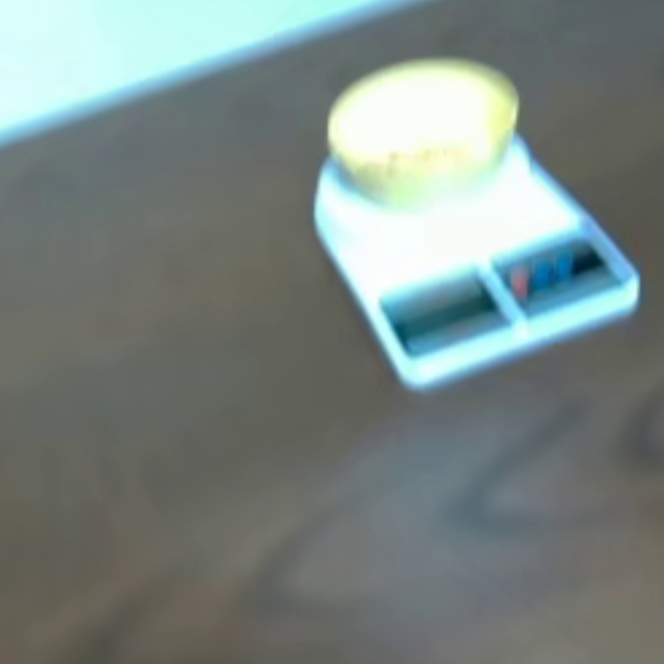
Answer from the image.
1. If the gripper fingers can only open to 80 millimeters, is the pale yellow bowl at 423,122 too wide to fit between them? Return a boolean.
True
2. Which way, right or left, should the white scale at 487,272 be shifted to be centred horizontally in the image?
Left
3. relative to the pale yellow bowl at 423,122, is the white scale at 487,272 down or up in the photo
Down
